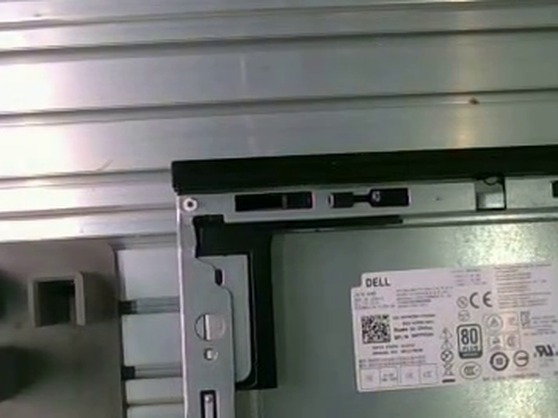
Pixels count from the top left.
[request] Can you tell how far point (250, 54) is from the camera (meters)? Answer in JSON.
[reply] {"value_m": 0.396}
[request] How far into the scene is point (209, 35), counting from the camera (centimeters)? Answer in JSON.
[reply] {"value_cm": 39.6}
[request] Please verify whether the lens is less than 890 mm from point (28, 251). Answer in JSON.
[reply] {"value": true}
